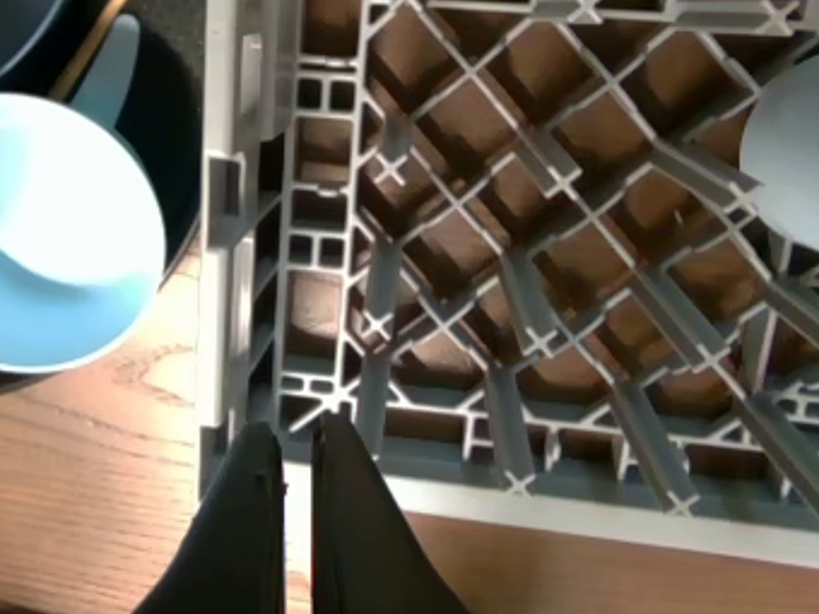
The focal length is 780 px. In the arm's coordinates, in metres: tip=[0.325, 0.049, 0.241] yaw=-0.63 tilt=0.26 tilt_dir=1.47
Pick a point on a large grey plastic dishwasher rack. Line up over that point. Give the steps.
Large grey plastic dishwasher rack: at (475, 285)
Where the gripper would land: (381, 164)
Error right in the image ≈ 0.041 m
Error up in the image ≈ -0.049 m
Image right, in the arm's axes = (cos(yaw), sin(yaw)) = (cos(-0.63), sin(-0.63)) = (0.808, -0.589)
Image up, in the arm's axes = (-sin(yaw), cos(yaw)) = (0.589, 0.808)
Move = error right × image right + error up × image up = 0.041 × (0.808, -0.589) + (-0.049) × (0.589, 0.808) = (0.004, -0.064) m
New position = tip + move = (0.325, 0.049) + (0.004, -0.064) = (0.329, -0.015) m
Distance to move = √(0.004² + (-0.064)²) = 0.064 m
Lined up already (within 0.02 m)? 0.064 ≥ 0.02, so no
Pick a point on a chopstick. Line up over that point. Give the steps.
Chopstick: at (83, 56)
Where the gripper would land: (381, 164)
Error right in the image ≈ -0.130 m
Error up in the image ≈ 0.045 m
Image right, in the arm's axes = (cos(yaw), sin(yaw)) = (cos(-0.63), sin(-0.63)) = (0.808, -0.589)
Image up, in the arm's axes = (-sin(yaw), cos(yaw)) = (0.589, 0.808)
Move = error right × image right + error up × image up = -0.130 × (0.808, -0.589) + 0.045 × (0.589, 0.808) = (-0.079, 0.113) m
New position = tip + move = (0.325, 0.049) + (-0.079, 0.113) = (0.246, 0.162) m
Distance to move = √((-0.079)² + 0.113²) = 0.138 m
Lined up already (within 0.02 m)? 0.138 ≥ 0.02, so no
